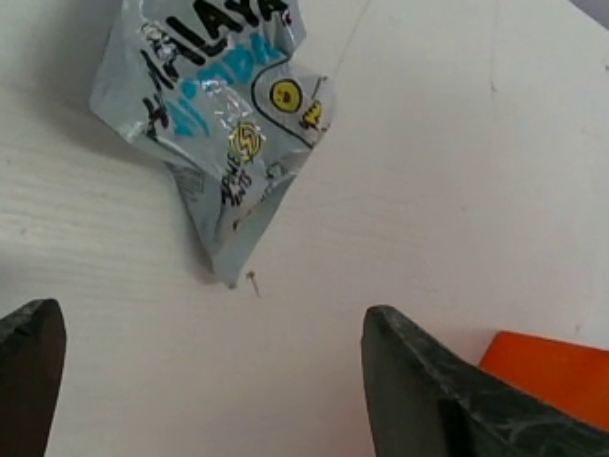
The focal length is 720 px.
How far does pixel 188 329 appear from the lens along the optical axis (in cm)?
23.0

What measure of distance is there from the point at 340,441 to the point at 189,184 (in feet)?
0.425

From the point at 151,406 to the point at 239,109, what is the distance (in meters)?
0.096

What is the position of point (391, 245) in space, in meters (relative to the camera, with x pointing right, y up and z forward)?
(0.036, -0.007, 0.305)

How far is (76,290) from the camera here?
20.0cm

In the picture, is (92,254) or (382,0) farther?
(382,0)

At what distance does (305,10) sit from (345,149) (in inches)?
2.14

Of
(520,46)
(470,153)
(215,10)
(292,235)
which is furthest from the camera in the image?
(520,46)

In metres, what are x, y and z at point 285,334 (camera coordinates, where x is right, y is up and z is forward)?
(-0.007, -0.039, 0.262)

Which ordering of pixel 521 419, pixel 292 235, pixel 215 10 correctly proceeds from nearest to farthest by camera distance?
pixel 521 419, pixel 215 10, pixel 292 235

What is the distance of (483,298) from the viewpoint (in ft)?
1.184

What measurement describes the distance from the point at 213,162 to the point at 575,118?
0.923ft

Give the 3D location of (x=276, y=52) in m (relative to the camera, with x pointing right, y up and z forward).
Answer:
(-0.009, 0.053, 0.218)

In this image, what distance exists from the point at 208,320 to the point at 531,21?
249mm

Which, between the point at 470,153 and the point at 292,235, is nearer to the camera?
the point at 292,235

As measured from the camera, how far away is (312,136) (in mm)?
239

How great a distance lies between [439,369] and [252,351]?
0.500 feet

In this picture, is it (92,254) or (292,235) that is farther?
(292,235)

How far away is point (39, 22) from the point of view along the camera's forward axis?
18.9 centimetres

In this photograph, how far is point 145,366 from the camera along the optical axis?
0.219m

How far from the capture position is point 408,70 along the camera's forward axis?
0.308 meters

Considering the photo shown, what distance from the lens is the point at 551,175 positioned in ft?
1.334

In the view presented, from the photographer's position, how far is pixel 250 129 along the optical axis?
8.78 inches
